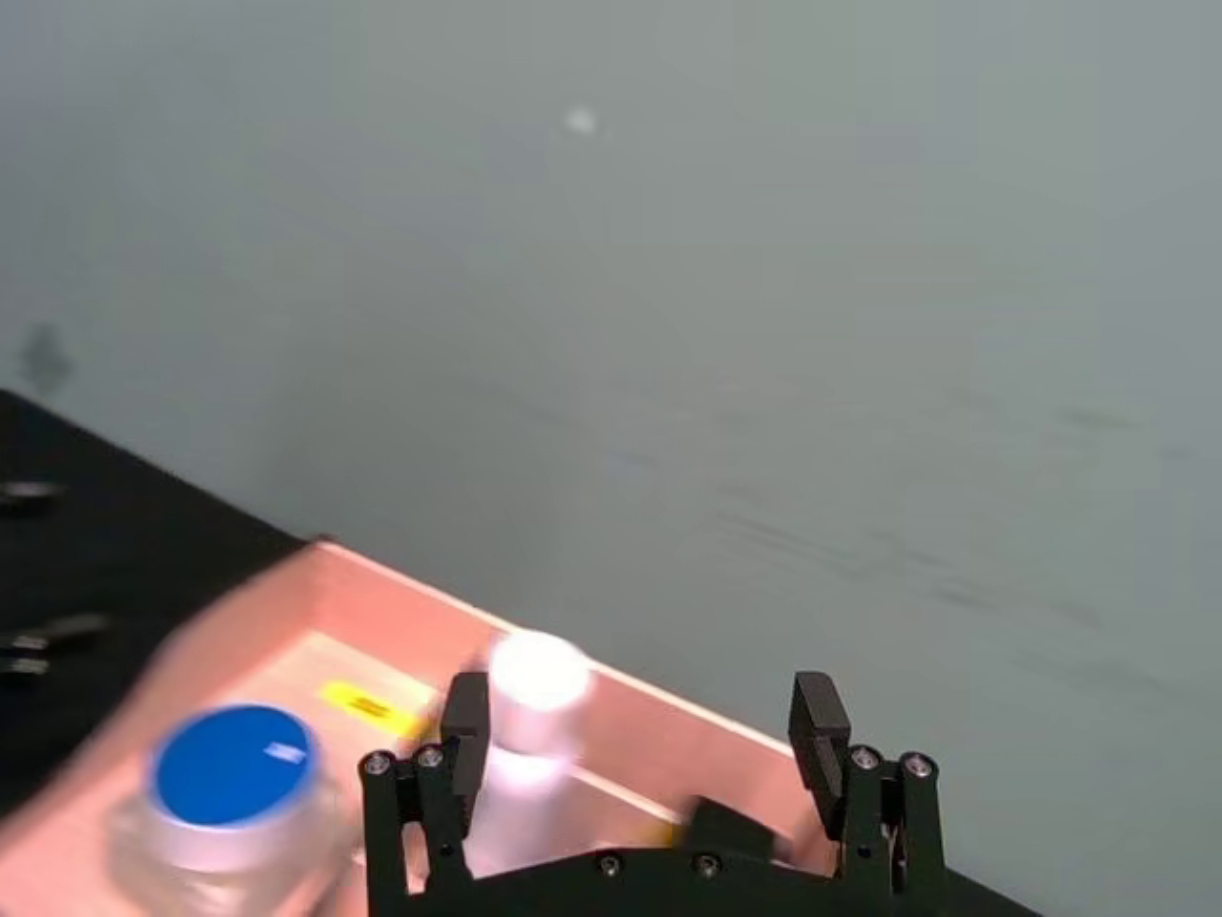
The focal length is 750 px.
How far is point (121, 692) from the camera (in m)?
0.435
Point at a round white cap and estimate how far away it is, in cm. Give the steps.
Position in the image: (541, 679)
Endpoints: (541, 633), (541, 753)
Apparent span = 753 - 633 = 120 px
True span ~ 4.0 cm
Distance = focal length * true span / apparent span = 750 * 4.0 / 120 = 25.0 cm
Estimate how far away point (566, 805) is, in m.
0.304
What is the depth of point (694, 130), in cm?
41.6
